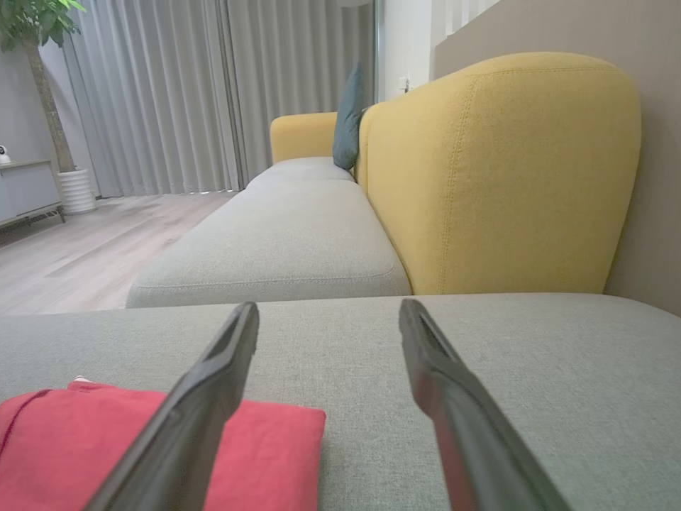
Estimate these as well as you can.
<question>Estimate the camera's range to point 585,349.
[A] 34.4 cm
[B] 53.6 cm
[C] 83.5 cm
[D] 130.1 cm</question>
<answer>[A]</answer>
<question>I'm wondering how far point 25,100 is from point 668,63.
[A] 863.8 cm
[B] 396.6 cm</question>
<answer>[B]</answer>
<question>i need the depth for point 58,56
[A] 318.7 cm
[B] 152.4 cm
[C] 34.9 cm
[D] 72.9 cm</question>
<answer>[A]</answer>
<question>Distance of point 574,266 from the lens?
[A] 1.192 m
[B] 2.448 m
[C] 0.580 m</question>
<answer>[C]</answer>
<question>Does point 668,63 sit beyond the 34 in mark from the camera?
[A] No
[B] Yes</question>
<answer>[A]</answer>
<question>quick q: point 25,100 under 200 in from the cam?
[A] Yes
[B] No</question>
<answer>[A]</answer>
